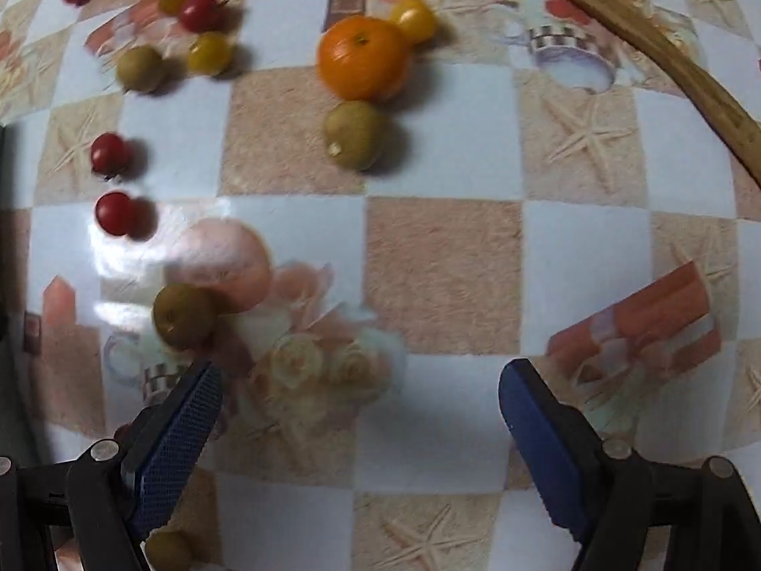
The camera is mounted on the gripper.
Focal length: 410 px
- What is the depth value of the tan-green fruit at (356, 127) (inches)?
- 5.8 inches
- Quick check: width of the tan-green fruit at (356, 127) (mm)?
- 24 millimeters
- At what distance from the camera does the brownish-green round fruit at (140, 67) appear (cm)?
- 16.5 centimeters
